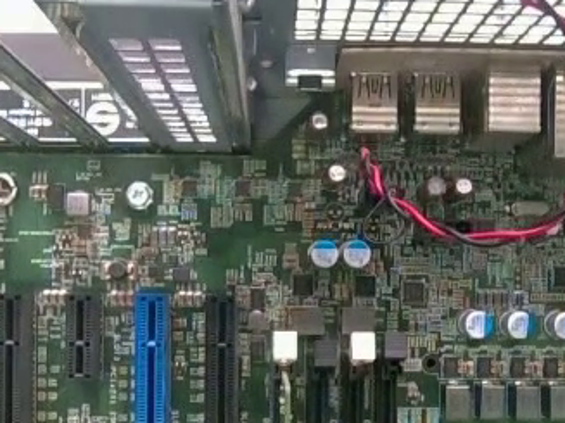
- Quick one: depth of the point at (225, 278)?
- 205 millimeters
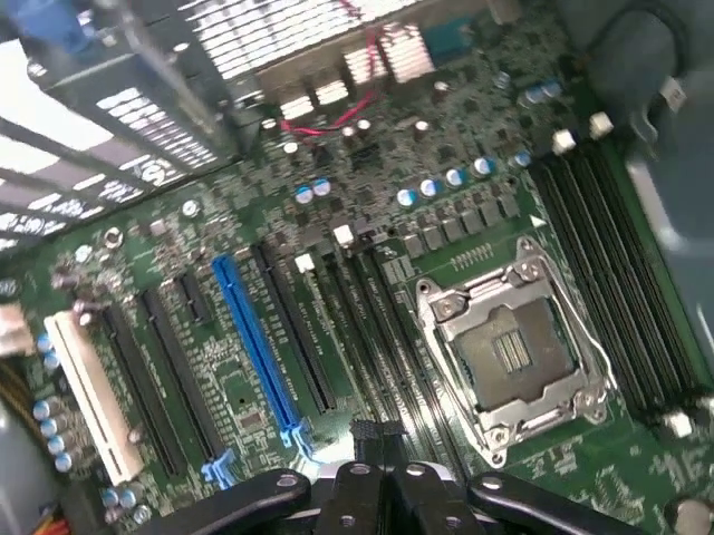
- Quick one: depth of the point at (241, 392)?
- 221 millimeters
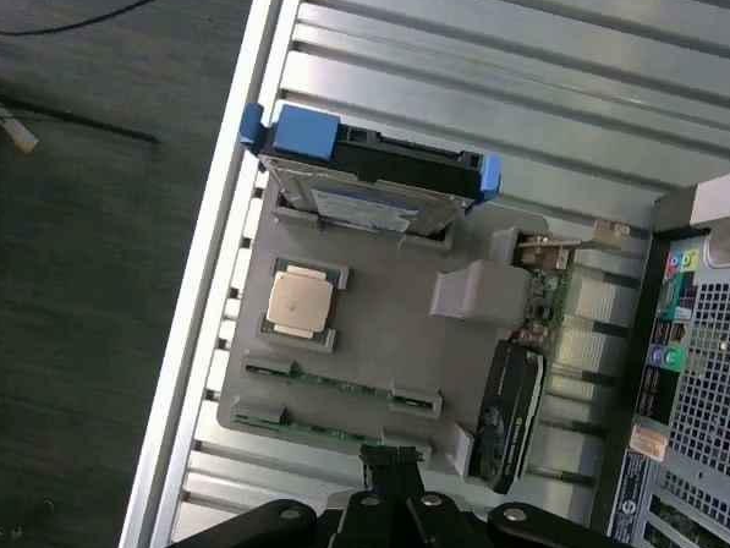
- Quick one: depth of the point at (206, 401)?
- 367 millimeters
